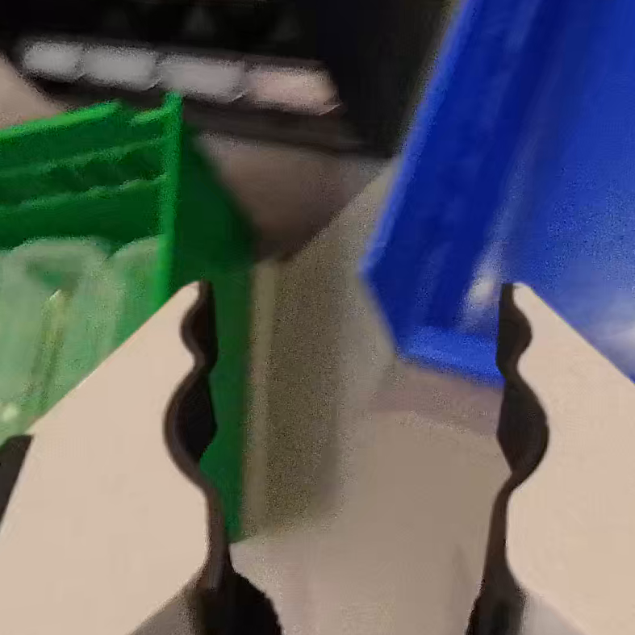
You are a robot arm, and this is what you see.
depth from camera for the spot at pixel (x=633, y=45)
Answer: 13.5 inches
Camera-to-spot at pixel (x=160, y=466) range?
Answer: 3.4 inches
Find the depth of the spot at pixel (x=298, y=211).
Answer: 15.2 inches
what is distance between the spot at pixel (x=633, y=45) and the spot at pixel (x=621, y=63)
Answer: 0.5 inches
am i right that the spot at pixel (x=491, y=124) is further from camera than the spot at pixel (x=102, y=340)
True or false?
Answer: False
Tell me the distance from the camera to the spot at pixel (x=621, y=63).
Answer: 13.5 inches
Let me know the depth of the spot at pixel (x=196, y=485).
Answer: 3.3 inches
Next, the distance between the spot at pixel (x=102, y=340) and the spot at pixel (x=160, y=466).
Answer: 12.7 inches
